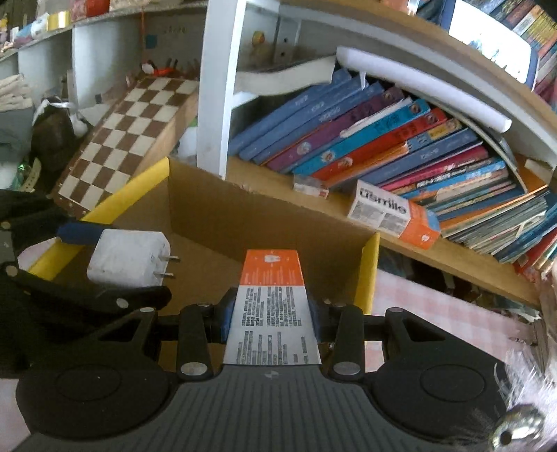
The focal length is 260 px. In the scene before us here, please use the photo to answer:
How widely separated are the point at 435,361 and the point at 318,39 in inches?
21.95

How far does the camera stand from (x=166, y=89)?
1.147 ft

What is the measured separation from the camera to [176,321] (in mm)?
88

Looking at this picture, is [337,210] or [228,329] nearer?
[228,329]

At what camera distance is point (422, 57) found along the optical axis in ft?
0.885

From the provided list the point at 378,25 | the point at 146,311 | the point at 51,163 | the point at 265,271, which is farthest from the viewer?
the point at 51,163

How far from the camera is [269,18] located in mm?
362

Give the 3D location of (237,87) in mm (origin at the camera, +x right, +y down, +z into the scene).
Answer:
(-42, -189, 302)

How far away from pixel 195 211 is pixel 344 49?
0.792 feet

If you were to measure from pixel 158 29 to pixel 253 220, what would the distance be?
0.634 metres

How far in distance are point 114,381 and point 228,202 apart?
0.231 meters

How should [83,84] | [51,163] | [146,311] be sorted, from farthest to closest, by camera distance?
[83,84], [51,163], [146,311]

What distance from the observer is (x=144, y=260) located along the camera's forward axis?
15.1 cm

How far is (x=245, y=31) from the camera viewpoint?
0.302 meters

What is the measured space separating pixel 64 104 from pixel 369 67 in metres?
0.466

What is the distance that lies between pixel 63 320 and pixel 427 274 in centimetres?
56.9

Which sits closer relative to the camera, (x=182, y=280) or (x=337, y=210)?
(x=182, y=280)

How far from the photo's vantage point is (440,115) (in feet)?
0.914

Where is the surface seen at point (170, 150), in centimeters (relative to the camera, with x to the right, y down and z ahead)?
(-14.8, -12.1, 35.6)

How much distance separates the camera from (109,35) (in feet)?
1.311

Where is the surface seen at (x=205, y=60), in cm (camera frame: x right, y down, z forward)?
(-7.5, -20.2, 25.3)

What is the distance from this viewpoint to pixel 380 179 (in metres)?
0.370

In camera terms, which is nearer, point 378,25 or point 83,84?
point 378,25
